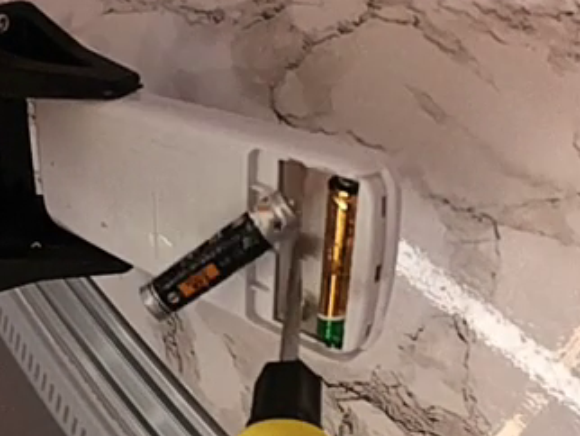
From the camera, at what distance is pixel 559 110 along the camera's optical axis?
0.184 m

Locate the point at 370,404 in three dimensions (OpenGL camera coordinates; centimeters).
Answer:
(3.3, -7.5, -24.1)

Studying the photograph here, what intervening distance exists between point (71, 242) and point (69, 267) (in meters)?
0.010

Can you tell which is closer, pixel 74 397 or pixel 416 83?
pixel 416 83

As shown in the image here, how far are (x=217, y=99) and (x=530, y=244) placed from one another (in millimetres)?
154

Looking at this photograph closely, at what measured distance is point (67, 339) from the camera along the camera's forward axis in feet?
1.285

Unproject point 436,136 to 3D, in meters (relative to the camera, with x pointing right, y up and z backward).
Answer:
(0.051, 0.029, -0.213)

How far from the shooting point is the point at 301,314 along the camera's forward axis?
0.150 meters

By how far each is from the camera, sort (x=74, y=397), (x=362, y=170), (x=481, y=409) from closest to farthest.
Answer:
(x=362, y=170)
(x=481, y=409)
(x=74, y=397)

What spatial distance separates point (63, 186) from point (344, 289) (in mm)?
106

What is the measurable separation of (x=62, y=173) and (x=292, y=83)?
4.02 inches

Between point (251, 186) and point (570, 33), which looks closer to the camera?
point (251, 186)

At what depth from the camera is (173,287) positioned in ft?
0.468

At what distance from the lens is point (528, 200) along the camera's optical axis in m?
0.193

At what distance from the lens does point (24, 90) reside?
0.173 meters

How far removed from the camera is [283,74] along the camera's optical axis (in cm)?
25.2

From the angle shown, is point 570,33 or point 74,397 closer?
point 570,33

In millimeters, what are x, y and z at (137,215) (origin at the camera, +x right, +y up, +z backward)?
(-44, 1, -176)

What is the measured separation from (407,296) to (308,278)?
0.087 m

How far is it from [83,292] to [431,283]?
23.5cm

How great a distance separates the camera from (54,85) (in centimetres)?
17.3

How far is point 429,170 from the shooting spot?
8.49 inches

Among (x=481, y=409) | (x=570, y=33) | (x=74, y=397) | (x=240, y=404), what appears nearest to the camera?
(x=570, y=33)
